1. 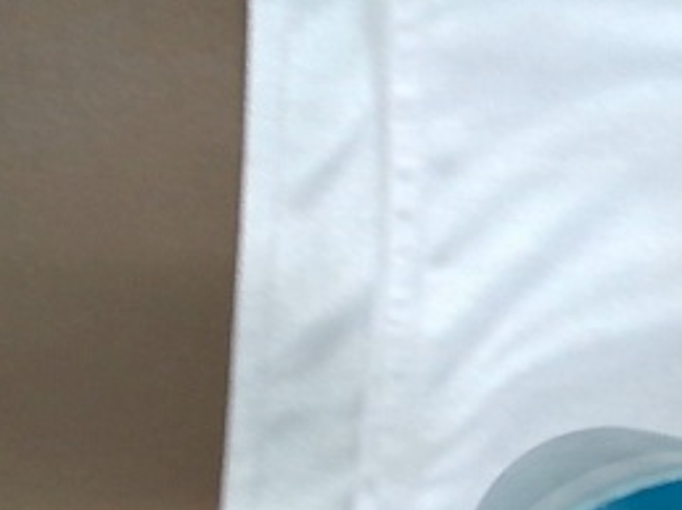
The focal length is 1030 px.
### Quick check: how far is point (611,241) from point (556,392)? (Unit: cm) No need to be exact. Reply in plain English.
Just about 5 cm.

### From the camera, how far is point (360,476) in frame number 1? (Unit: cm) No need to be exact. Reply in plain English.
Its depth is about 33 cm.

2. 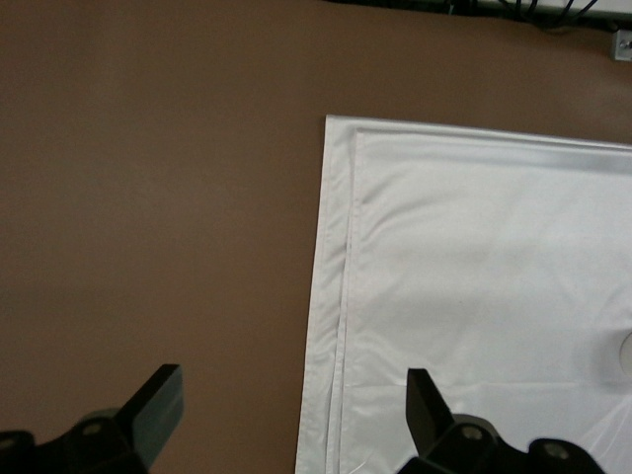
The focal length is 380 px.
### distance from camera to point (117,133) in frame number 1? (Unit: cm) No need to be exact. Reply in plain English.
Roughly 32 cm from the viewpoint.

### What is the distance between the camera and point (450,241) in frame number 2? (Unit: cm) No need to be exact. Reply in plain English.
Maybe 53 cm.

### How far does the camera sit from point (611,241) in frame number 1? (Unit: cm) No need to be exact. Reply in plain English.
It's about 31 cm away.

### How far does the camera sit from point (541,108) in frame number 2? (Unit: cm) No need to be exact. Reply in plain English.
Roughly 53 cm.

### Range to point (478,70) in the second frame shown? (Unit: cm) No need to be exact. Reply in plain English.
Depth: 53 cm.

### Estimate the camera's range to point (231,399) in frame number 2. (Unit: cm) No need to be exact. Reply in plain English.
Depth: 52 cm.

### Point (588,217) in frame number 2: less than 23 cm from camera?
Nope.

